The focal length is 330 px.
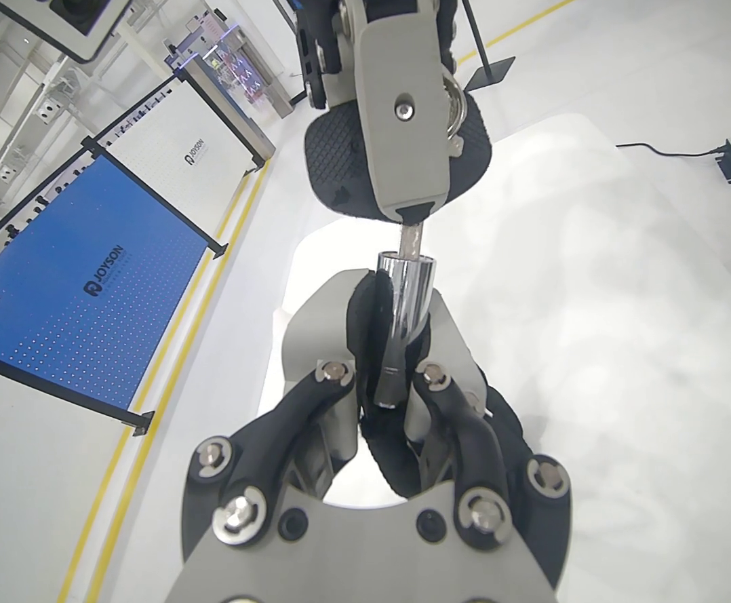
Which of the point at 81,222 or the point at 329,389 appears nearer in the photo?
the point at 329,389

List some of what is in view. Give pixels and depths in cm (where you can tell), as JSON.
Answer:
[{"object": "white board", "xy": [7, 462]}, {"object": "blue perforated panel", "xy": [66, 313], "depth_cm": 173.0}, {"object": "white perforated panel", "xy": [180, 136], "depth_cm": 283.4}]

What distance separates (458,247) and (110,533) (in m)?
2.134

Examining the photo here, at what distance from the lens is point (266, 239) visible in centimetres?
248.3

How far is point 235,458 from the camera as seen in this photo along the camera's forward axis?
6.9 centimetres

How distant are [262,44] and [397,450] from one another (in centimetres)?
548.4

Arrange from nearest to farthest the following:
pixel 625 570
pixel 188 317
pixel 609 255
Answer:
pixel 625 570 < pixel 609 255 < pixel 188 317

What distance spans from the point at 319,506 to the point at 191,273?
2863 mm

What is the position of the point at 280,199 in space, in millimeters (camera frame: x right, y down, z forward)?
(-744, -888, 2814)

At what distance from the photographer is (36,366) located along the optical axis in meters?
1.541

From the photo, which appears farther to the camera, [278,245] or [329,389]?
[278,245]

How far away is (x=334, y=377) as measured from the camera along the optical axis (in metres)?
0.081

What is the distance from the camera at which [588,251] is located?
36.7cm

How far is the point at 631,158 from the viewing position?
1.147m

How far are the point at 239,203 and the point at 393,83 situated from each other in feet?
12.263

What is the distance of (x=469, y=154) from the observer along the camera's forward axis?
0.101 meters

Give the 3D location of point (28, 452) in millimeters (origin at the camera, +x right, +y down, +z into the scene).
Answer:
(-1694, 760, 1501)

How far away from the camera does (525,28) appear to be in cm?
221.6
